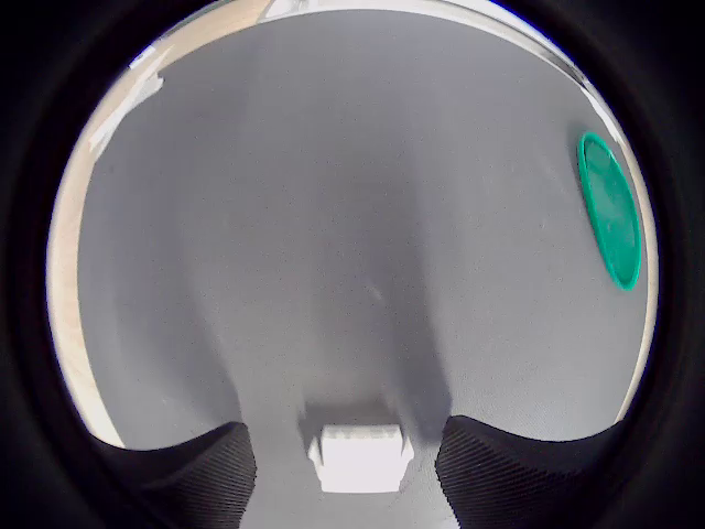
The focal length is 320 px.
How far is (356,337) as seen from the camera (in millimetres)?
83

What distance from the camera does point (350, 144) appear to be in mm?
85

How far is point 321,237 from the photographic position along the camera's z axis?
0.084m

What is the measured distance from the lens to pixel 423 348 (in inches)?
3.28

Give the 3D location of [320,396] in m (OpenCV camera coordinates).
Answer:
(-0.010, 0.035, 0.083)

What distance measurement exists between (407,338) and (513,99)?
10.3 centimetres

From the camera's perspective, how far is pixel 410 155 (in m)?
0.085

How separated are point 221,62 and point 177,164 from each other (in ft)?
0.187

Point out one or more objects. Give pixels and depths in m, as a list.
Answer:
- white terminal [357,459]: 0.072 m

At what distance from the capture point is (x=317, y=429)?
0.270 ft

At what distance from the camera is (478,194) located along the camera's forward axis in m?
0.085

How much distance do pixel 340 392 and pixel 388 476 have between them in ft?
0.109

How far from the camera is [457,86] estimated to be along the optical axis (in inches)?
3.38

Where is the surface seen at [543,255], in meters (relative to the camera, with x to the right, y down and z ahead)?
(0.062, -0.006, 0.084)
